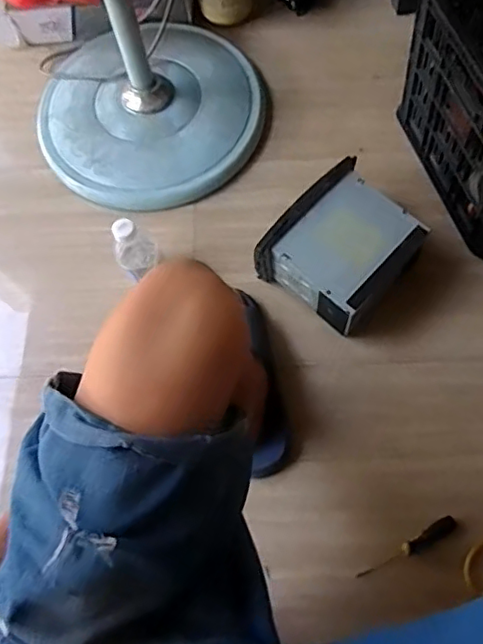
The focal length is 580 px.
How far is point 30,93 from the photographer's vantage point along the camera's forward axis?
44.66 inches

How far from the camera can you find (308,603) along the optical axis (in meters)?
0.747

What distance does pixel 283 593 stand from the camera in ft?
2.461

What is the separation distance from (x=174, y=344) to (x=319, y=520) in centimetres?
51.7

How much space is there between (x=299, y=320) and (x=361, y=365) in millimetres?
119

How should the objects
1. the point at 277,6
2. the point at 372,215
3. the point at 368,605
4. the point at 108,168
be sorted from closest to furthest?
the point at 368,605 → the point at 372,215 → the point at 108,168 → the point at 277,6

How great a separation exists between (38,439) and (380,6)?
104.4cm

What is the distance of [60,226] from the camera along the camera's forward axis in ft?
3.337

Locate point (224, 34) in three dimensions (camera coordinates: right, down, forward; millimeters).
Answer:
(-27, -537, 1102)

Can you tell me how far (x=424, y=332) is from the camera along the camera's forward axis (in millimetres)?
873

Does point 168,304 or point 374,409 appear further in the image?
point 374,409

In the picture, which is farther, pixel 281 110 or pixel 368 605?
pixel 281 110

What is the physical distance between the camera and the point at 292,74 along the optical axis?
3.486ft

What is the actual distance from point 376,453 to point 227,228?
0.436 meters

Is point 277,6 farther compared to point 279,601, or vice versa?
point 277,6

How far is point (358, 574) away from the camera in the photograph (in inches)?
30.30

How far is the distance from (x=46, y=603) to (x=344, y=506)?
20.17 inches

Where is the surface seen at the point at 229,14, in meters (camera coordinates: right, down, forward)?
(-0.017, -0.567, 1.088)

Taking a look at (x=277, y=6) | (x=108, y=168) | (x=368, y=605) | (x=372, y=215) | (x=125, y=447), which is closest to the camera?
(x=125, y=447)

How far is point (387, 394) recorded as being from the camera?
0.860 m

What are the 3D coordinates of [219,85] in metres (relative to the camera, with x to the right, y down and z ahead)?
(-0.034, -0.412, 1.028)

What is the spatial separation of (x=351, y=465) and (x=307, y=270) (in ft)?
0.955

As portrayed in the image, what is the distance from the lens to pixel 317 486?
2.707ft
